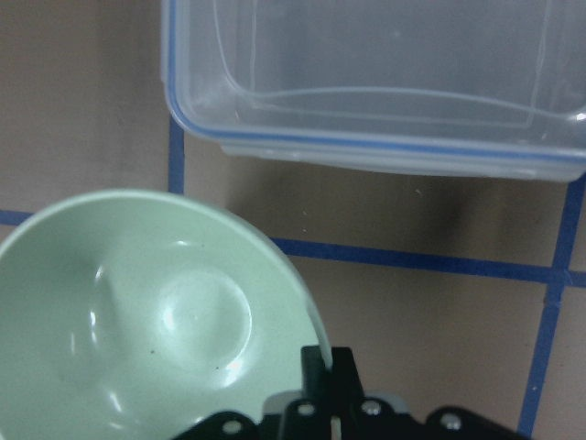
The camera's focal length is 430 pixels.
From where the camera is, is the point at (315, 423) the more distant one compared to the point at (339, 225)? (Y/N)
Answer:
N.
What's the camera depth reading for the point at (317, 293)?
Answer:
0.269m.
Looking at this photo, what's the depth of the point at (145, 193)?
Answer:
0.158m.
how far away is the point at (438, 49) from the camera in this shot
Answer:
0.235m.
